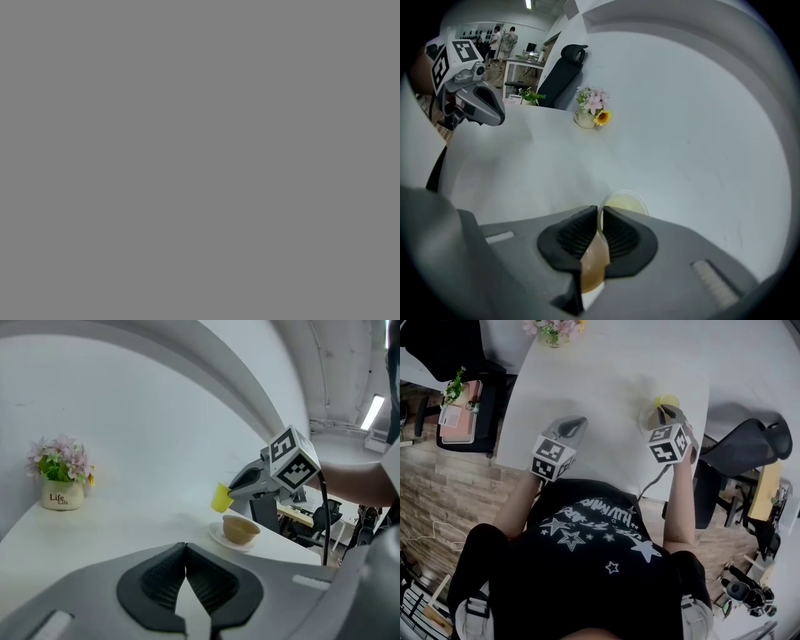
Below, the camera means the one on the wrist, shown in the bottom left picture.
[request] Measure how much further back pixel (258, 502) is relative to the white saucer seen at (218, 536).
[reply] 46 cm.
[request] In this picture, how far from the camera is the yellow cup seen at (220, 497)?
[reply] 31 cm.
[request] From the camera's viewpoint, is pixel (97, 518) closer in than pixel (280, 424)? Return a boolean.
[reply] True
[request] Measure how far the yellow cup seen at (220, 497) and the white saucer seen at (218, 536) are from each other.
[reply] 12 cm.
